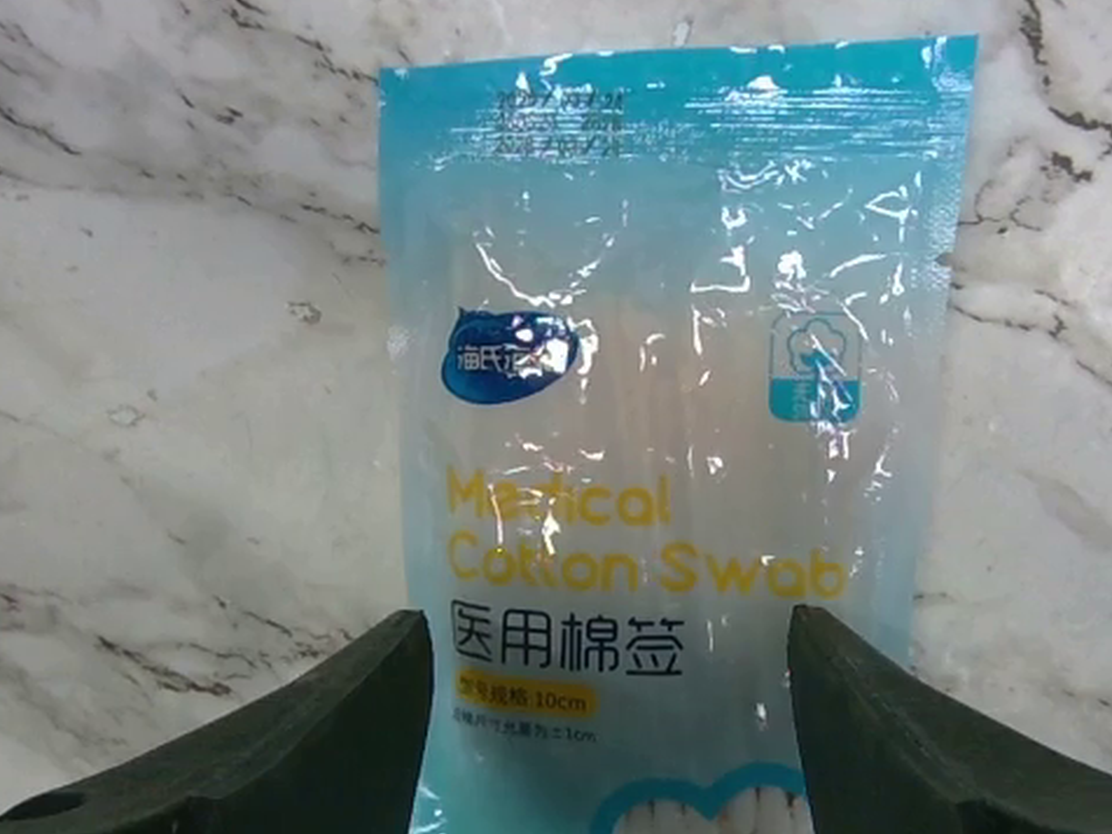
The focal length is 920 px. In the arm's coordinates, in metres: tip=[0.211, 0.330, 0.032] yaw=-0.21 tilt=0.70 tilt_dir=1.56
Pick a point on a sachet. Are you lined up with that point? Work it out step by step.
Sachet: at (673, 484)
Where the gripper would land if lowered straight down: (613, 622)
Gap right in the image ≈ 0.010 m
Gap up in the image ≈ 0.022 m
Image right, in the arm's axes = (cos(yaw), sin(yaw)) = (cos(-0.21), sin(-0.21)) = (0.978, -0.208)
Image up, in the arm's axes = (-sin(yaw), cos(yaw)) = (0.208, 0.978)
Move = gap right * image right + gap up * image up = 0.010 * (0.978, -0.208) + 0.022 * (0.208, 0.978) = (0.014, 0.019) m
New position = tip + move = (0.211, 0.330) + (0.014, 0.019) = (0.225, 0.349) m
Distance to move = sqrt(0.014^2 + 0.019^2) = 0.024 m
Lined up (within 0.02 m)? 0.024 >= 0.02, so no
